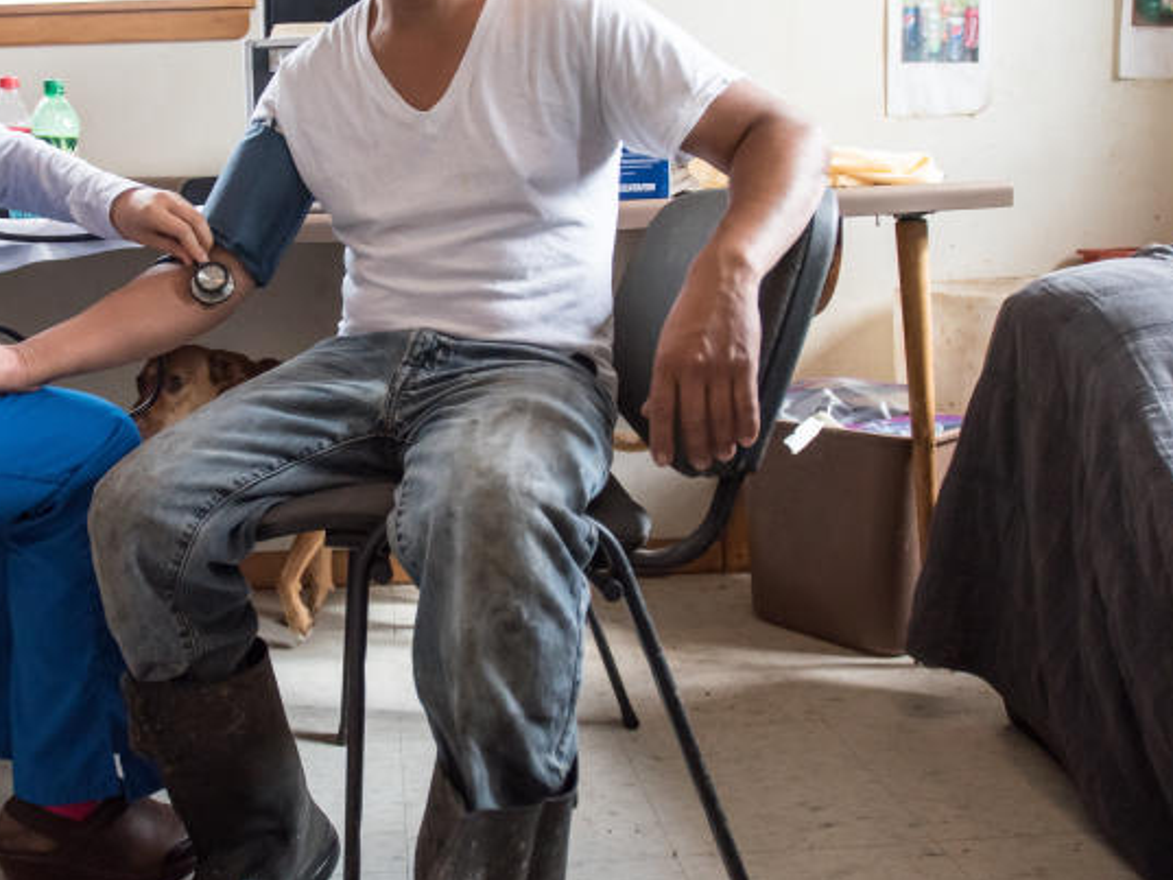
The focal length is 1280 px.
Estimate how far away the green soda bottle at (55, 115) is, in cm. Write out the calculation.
Edge pixels: (55, 78), (55, 148)
Real size ≈ 11.8 cm
Size in pixels = 148 - 78 = 70 px
Distance = focal length · real size / size in pixels = 1280 · 11.8 / 70 = 215.8 cm
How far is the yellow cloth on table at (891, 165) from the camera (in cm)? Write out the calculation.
Edge pixels: (828, 168), (939, 168)
Real size ≈ 16.5 cm
Size in pixels = 939 - 828 = 111 px
Distance = focal length · real size / size in pixels = 1280 · 16.5 / 111 = 190.3 cm
